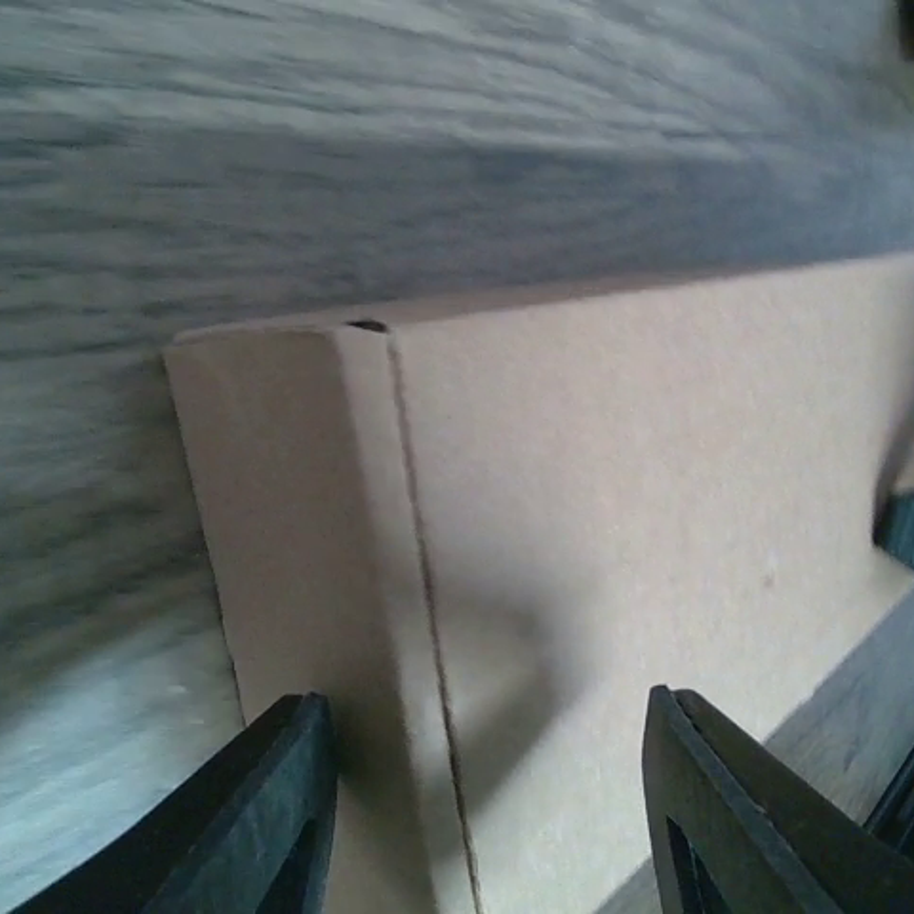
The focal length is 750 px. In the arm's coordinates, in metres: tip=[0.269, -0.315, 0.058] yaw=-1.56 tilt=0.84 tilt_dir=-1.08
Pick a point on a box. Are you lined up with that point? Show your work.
Box: at (505, 513)
Where the gripper would land if it went straight down: (490, 735)
Error right in the picture ≈ 0.001 m
Error up in the picture ≈ 0.029 m
Picture right, in the arm's axes = (cos(yaw), sin(yaw)) = (cos(-1.56), sin(-1.56)) = (0.011, -1.000)
Picture up, in the arm's axes = (-sin(yaw), cos(yaw)) = (1.000, 0.011)
Move = error right × picture right + error up × picture up = 0.001 × (0.011, -1.000) + 0.029 × (1.000, 0.011) = (0.029, -0.001) m
New position = tip + move = (0.269, -0.315) + (0.029, -0.001) = (0.298, -0.316) m
Length of the move = √(0.029² + (-0.001)²) = 0.029 m
Lined up (within 0.02 m)? 0.029 ≥ 0.02, so no
